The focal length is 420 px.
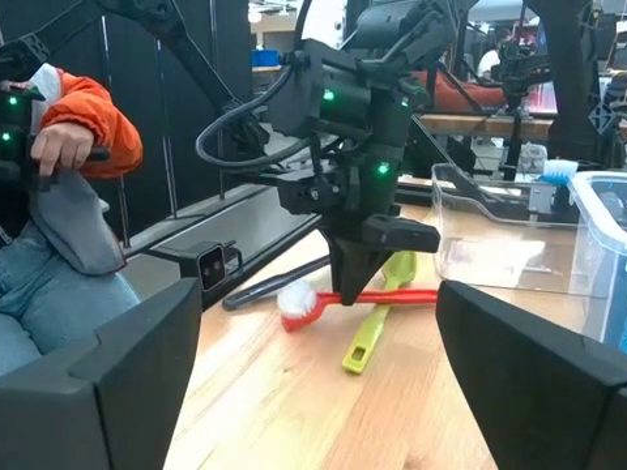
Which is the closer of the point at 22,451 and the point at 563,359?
the point at 22,451

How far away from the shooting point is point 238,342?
0.400 metres

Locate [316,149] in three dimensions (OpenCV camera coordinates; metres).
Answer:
(0.002, -0.071, 0.354)

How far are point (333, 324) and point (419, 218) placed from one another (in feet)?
1.166

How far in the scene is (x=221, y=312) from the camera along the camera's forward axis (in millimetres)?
448

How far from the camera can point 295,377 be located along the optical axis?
1.166ft

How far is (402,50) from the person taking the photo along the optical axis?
336 mm

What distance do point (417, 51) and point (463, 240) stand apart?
0.278 m

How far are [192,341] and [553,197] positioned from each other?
673 millimetres

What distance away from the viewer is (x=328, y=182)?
370 millimetres

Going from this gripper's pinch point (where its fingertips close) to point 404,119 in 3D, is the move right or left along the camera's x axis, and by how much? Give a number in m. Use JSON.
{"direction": "right", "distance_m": 0.074}

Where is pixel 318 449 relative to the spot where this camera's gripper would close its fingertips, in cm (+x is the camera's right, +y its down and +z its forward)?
(0.1, 12.9, 18.1)

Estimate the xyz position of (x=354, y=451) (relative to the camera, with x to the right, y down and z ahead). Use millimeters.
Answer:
(27, 148, 290)

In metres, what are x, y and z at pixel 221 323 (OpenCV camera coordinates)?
(-0.096, 0.091, 0.430)

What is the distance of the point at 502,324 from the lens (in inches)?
3.23

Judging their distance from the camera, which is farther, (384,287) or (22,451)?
(384,287)

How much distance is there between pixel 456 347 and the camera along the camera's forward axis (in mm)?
99

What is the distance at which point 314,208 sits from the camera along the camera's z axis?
0.380 metres

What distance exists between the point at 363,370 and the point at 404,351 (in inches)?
1.84

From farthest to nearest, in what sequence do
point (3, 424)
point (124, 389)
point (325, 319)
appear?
point (325, 319) → point (124, 389) → point (3, 424)

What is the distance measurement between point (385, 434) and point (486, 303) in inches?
9.73

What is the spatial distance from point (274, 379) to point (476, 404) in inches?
11.16

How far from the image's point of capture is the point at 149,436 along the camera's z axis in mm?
75

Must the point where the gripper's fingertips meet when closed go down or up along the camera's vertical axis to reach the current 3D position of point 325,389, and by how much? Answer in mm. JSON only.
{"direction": "down", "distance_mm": 106}

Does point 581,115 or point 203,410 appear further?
point 581,115

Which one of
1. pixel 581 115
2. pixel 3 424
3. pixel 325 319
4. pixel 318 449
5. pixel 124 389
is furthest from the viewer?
pixel 581 115

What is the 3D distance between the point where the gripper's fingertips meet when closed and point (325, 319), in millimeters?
333
